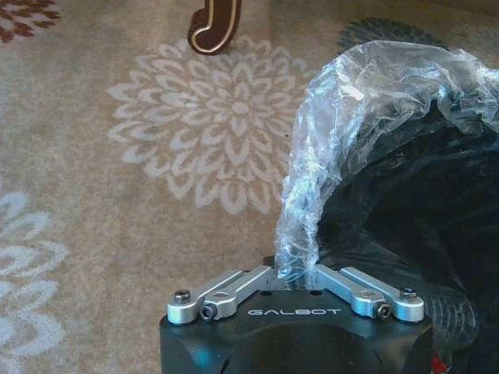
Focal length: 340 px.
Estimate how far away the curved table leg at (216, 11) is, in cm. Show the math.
Actual size ≈ 6.8 cm
Edge pixels: (203, 8), (238, 17)
Size in pixels = √((238 − 203)² + (17 − 8)²) = 36 px
Distance = focal length × actual size / size in pixels = 340 × 6.8 / 36 = 64.2 cm
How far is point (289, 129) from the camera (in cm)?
63.1
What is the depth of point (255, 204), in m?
0.529
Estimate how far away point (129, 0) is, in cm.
74.0
